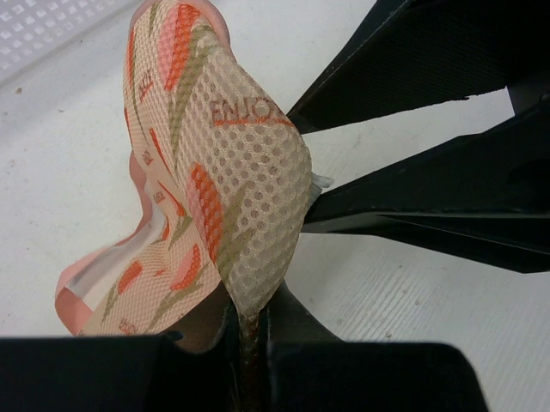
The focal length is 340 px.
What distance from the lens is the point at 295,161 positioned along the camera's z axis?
86 mm

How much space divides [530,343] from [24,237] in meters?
0.39

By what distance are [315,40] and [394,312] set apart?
242 millimetres

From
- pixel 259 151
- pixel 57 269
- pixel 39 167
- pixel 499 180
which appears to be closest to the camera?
pixel 499 180

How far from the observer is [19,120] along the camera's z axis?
289 mm

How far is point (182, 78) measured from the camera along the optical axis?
0.317ft

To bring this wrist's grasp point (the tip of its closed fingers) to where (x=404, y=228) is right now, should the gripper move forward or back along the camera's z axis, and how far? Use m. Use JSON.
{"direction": "back", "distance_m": 0.036}

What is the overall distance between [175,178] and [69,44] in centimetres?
28.7

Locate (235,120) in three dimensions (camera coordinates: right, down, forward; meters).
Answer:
(-0.012, -0.023, 0.086)

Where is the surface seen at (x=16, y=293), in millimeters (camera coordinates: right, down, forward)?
(-201, 65, 252)

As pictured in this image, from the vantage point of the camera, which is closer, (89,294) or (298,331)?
(298,331)

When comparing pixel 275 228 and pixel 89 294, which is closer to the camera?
pixel 275 228

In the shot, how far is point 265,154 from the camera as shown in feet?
0.28

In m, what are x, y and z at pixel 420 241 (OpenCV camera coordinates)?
(0.047, 0.011, 0.112)

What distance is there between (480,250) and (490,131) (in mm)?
56

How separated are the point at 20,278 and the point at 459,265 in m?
0.34

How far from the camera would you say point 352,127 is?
0.923 feet

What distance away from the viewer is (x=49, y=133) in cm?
28.5

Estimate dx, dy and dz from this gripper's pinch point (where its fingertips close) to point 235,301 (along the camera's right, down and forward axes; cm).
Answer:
(-0.4, 0.1, -5.7)

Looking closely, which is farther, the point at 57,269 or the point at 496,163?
the point at 57,269

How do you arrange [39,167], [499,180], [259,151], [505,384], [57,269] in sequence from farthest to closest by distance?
[39,167] > [57,269] > [505,384] > [259,151] > [499,180]

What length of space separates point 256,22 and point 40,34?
0.599ft

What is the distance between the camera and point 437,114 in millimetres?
282

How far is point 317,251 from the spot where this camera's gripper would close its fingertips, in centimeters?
11.4

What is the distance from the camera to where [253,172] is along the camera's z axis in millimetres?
86

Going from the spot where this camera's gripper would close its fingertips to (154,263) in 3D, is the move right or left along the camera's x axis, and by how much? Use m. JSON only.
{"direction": "left", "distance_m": 0.072}

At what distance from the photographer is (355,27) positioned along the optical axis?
306mm
